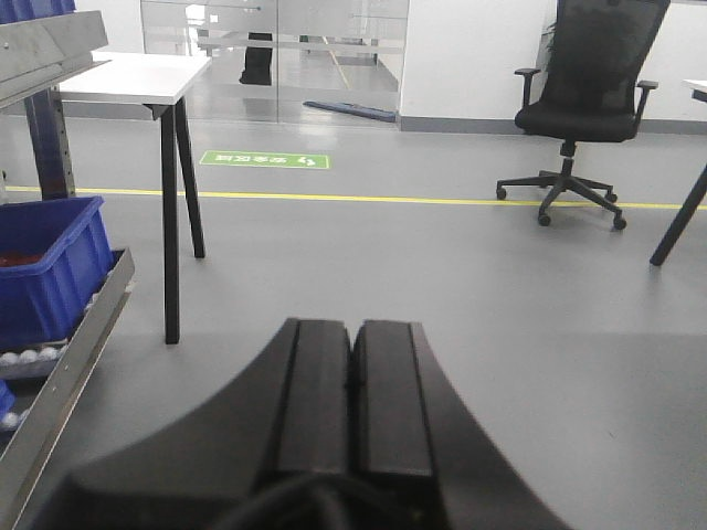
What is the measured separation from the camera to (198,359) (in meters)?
1.533

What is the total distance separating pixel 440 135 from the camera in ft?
13.058

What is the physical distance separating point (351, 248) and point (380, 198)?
0.613m

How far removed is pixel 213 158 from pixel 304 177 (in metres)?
0.600

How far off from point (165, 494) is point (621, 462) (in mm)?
1479

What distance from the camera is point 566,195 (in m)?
2.929

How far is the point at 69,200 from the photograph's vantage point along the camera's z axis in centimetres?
124.6

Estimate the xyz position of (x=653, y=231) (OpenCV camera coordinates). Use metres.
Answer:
(1.433, -0.029, 2.532)

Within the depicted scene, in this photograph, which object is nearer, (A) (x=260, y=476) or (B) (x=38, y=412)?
(A) (x=260, y=476)

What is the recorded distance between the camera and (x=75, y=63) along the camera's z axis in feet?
3.522

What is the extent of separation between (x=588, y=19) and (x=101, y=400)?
260.5 centimetres

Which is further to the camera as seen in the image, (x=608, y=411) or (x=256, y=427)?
(x=608, y=411)

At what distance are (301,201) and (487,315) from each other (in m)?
1.167

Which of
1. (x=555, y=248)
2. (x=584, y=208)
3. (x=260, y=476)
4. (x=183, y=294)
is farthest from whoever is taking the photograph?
(x=584, y=208)

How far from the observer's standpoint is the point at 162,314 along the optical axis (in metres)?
1.726

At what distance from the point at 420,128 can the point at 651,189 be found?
1.594 m

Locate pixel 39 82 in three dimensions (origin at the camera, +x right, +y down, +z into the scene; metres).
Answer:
(-0.503, -0.258, 0.911)

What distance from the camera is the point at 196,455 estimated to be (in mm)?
67

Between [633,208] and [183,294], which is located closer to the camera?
[183,294]

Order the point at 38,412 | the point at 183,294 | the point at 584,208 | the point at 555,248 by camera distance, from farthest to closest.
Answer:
the point at 584,208
the point at 555,248
the point at 183,294
the point at 38,412

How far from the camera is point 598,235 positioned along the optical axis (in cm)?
246.1

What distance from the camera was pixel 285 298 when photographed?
183.5 cm

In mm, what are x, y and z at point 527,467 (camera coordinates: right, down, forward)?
(423, 526, 1253)
